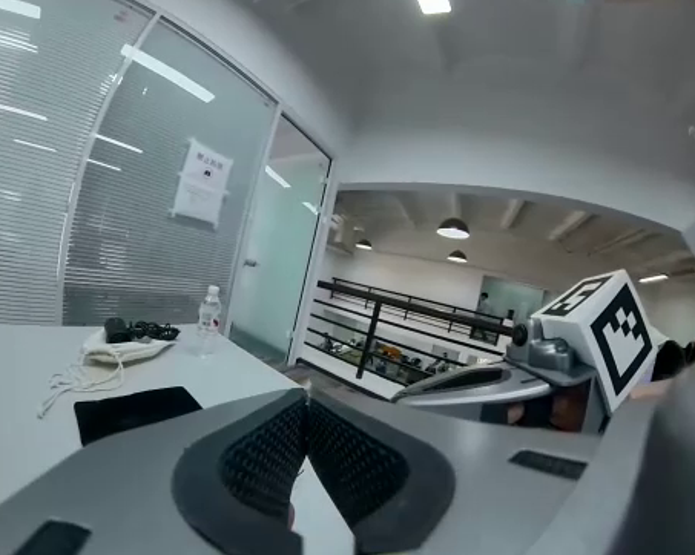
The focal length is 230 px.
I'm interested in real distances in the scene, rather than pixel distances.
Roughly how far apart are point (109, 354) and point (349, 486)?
0.615 meters

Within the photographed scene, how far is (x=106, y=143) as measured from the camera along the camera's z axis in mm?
639

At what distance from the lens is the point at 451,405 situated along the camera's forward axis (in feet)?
0.409

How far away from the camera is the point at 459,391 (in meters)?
0.135

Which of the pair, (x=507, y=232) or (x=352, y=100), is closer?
(x=352, y=100)

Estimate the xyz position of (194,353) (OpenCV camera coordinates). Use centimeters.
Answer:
(-46.8, 24.1, 59.7)

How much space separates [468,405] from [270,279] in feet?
6.825

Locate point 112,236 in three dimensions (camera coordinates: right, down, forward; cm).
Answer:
(-114.5, -21.1, 77.8)

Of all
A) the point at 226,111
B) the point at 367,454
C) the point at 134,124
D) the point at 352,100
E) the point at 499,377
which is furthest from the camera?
the point at 352,100

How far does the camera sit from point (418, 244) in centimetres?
522.4

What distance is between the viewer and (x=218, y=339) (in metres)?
0.768

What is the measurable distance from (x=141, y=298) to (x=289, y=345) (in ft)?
5.309

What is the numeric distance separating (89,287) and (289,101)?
77.06 inches

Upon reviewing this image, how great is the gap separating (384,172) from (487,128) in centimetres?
107.7

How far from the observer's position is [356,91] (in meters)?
2.434

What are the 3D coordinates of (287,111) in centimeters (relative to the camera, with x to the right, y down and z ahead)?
(-44.4, -138.8, 162.3)

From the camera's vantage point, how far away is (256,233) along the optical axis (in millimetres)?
1755

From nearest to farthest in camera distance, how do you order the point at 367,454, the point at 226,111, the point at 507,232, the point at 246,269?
the point at 367,454
the point at 226,111
the point at 246,269
the point at 507,232

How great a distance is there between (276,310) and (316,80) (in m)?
2.327

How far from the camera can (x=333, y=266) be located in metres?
5.647

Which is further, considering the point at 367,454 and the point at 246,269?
the point at 246,269

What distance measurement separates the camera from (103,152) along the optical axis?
64.0 centimetres

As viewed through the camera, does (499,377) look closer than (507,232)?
Yes
